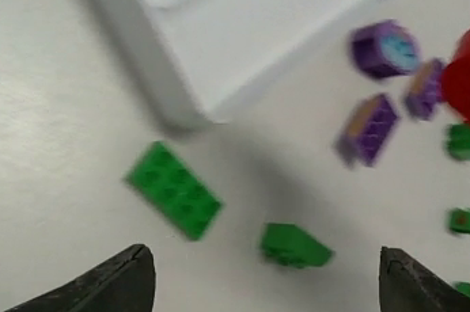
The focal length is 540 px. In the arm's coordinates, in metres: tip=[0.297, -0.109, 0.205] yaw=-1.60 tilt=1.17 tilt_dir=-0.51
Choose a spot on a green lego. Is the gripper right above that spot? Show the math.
Green lego: at (160, 177)
Where the gripper would land: (8, 247)
Offset right in the image ≈ 0.083 m
Offset up in the image ≈ 0.043 m
Image right, in the arm's axes = (cos(yaw), sin(yaw)) = (cos(-1.60), sin(-1.60)) = (-0.029, -1.000)
Image up, in the arm's axes = (-sin(yaw), cos(yaw)) = (1.000, -0.029)
Move = offset right * image right + offset up * image up = 0.083 * (-0.029, -1.000) + 0.043 * (1.000, -0.029) = (0.041, -0.084) m
Target = tip + move = (0.297, -0.109) + (0.041, -0.084) = (0.338, -0.193) m
Distance to move = sqrt(0.041^2 + (-0.084)^2) = 0.093 m
Lined up (within 0.02 m)? 0.093 >= 0.02, so no
